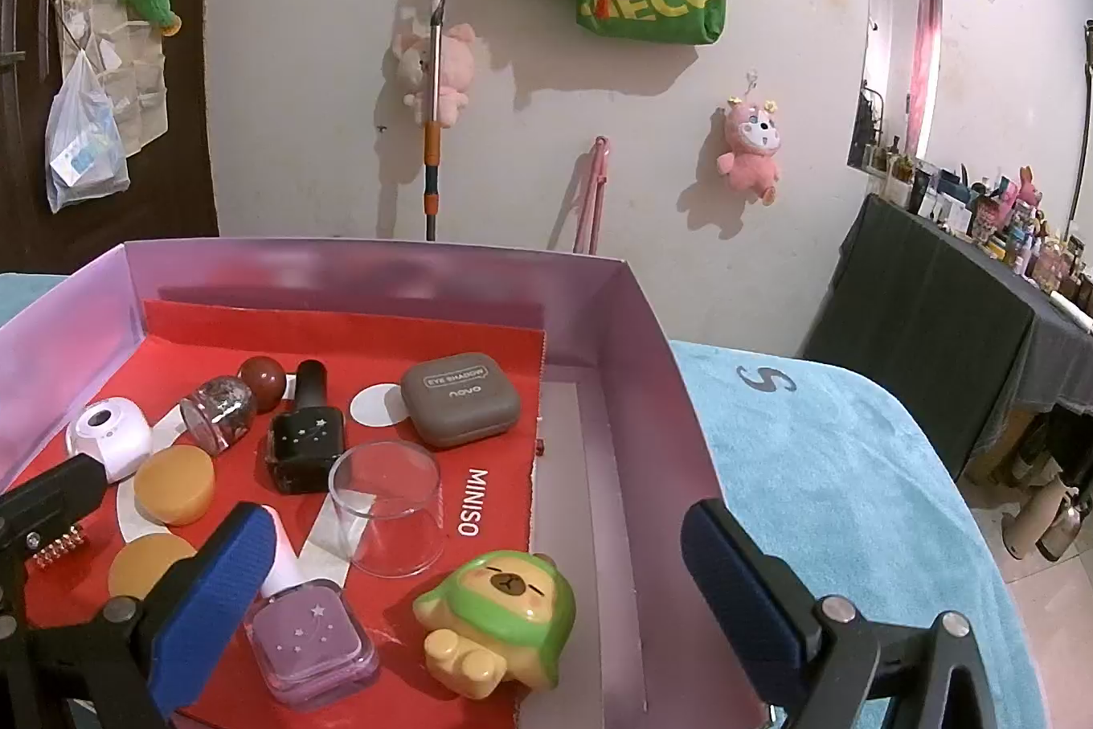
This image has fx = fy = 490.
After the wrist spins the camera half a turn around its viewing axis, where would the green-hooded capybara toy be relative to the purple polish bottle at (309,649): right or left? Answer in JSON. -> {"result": "left"}
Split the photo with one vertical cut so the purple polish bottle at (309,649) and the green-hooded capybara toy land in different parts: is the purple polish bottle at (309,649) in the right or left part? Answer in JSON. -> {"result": "left"}
